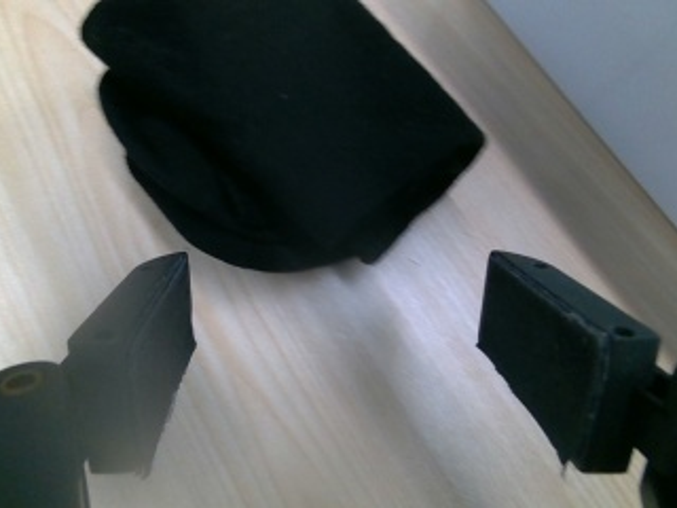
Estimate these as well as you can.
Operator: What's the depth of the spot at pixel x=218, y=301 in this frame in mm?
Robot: 145 mm
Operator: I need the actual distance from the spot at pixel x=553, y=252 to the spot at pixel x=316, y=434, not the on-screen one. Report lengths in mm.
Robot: 98 mm
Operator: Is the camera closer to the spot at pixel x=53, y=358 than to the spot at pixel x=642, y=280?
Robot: Yep
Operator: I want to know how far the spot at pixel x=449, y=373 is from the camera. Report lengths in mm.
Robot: 149 mm
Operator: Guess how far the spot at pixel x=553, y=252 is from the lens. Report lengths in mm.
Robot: 160 mm
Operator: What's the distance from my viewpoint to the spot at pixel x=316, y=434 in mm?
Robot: 141 mm
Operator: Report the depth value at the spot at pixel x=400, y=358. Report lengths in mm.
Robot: 148 mm
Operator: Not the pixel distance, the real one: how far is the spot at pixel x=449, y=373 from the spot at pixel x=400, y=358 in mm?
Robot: 16 mm
